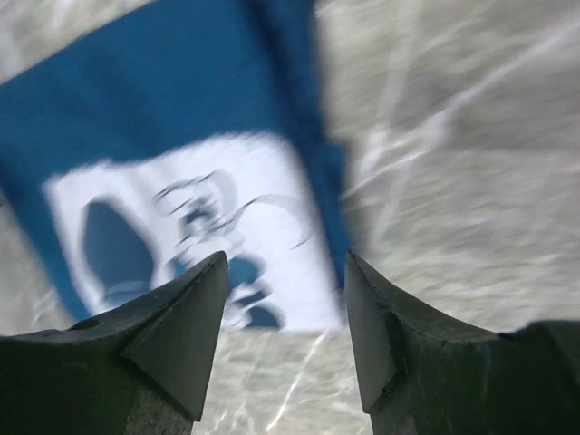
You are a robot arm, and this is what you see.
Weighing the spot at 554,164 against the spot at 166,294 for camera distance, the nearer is the spot at 166,294.
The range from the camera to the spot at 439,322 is 3.1in.
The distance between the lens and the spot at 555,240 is 7.8in.
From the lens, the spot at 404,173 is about 7.9in away.
